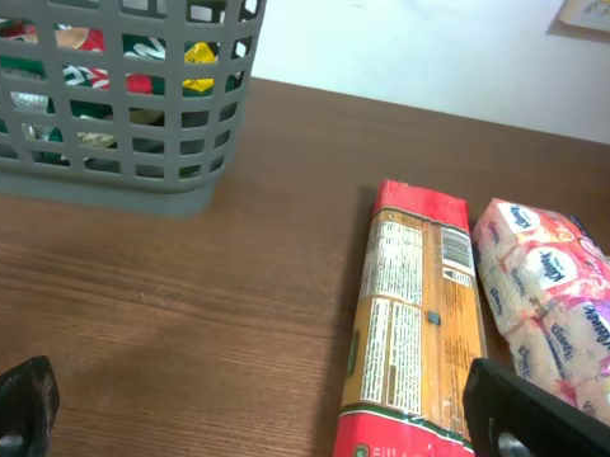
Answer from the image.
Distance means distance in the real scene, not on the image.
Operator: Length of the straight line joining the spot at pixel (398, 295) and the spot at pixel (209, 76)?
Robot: ~7.3 in
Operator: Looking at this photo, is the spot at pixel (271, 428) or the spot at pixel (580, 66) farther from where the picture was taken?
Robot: the spot at pixel (580, 66)
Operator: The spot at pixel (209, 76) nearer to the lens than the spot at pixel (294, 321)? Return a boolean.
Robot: true
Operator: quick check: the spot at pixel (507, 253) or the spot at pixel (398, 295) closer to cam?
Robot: the spot at pixel (398, 295)
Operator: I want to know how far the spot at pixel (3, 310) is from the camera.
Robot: ~9.4 in
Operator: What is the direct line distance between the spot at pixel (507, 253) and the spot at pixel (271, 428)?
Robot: ~8.6 in
